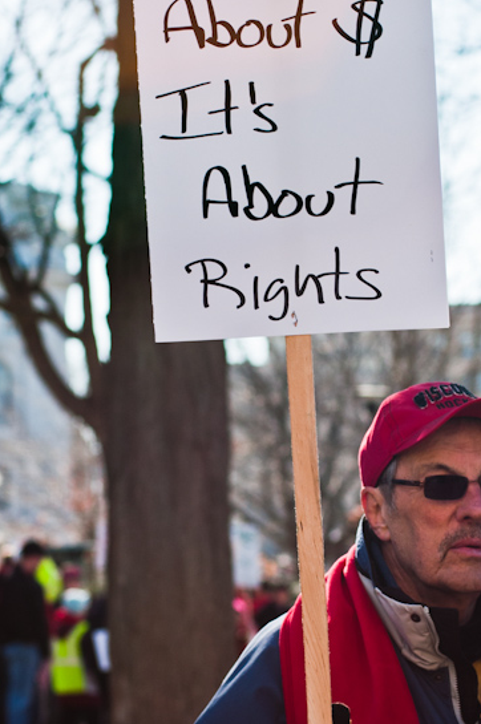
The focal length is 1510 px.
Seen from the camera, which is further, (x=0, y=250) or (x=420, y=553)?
(x=0, y=250)

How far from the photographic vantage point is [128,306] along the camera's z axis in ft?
26.9

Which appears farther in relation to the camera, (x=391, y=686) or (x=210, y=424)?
(x=210, y=424)

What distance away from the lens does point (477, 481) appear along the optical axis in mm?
2660

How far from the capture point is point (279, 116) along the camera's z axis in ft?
8.82

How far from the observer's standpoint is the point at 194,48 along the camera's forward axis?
2.73 meters

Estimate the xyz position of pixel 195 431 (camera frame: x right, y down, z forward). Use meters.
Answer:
(-0.24, 0.38, 8.18)

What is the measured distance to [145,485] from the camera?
8.15 m

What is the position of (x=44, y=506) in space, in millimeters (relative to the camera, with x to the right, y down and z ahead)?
(-7164, 5299, 55132)

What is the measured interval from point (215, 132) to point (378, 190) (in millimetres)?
305

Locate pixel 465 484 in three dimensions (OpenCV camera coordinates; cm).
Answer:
(40, 22, 265)

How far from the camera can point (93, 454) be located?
4521 cm

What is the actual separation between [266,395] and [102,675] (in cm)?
1387

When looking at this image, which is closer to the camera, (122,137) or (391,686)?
(391,686)

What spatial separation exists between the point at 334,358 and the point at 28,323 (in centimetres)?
1133

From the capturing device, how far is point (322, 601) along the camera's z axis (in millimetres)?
2405

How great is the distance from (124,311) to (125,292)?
101mm

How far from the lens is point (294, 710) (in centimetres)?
248

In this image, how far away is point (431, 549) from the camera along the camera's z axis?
8.61ft

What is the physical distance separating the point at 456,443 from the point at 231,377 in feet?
92.3

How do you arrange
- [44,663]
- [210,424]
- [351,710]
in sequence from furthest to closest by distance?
[44,663] → [210,424] → [351,710]

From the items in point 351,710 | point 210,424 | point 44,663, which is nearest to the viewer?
point 351,710

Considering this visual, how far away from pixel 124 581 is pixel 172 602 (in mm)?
300
